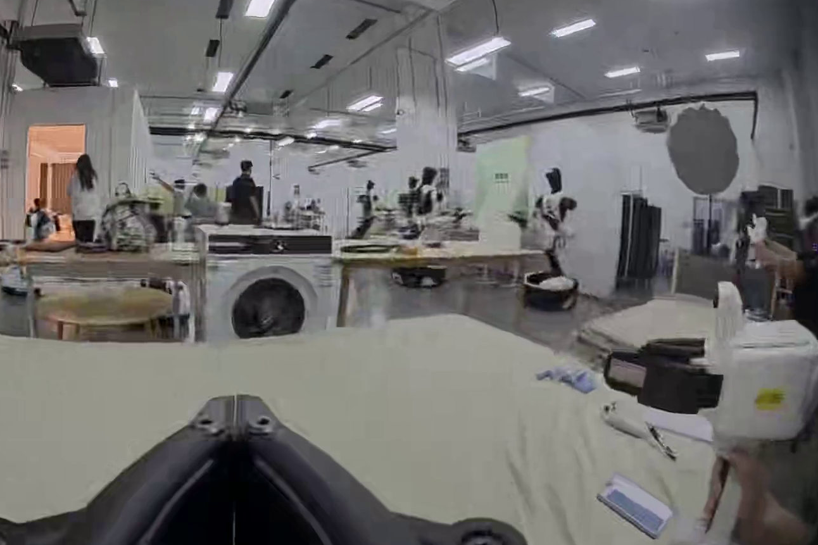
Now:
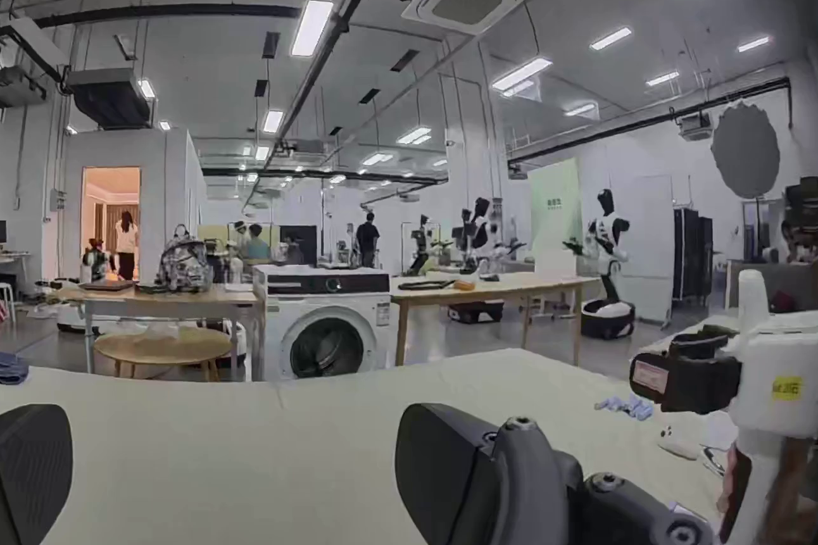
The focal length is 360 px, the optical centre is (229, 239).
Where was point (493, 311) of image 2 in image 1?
[436, 276]
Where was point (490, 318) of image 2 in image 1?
[434, 282]
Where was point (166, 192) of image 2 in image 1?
[111, 151]
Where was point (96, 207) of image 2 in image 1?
[40, 166]
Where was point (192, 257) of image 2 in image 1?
[133, 216]
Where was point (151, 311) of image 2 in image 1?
[94, 271]
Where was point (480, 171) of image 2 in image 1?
[429, 141]
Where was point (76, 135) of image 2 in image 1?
[22, 93]
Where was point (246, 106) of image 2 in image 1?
[196, 66]
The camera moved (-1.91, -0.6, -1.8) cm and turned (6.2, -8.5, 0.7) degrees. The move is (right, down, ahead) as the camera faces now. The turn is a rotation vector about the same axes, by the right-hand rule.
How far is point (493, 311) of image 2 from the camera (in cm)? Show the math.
In image 1: (436, 276)
Lens distortion: too large to triangulate
Estimated depth: about 358.3 cm
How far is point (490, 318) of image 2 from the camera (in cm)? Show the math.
In image 1: (434, 282)
Lens distortion: too large to triangulate
Estimated depth: about 362.4 cm
